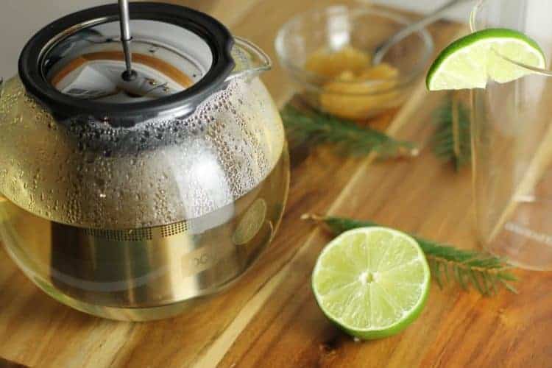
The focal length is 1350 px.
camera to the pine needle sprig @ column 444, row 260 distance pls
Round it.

69 centimeters

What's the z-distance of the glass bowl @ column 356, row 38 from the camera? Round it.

89 centimeters

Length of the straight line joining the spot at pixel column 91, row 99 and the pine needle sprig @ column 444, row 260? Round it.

21 centimeters

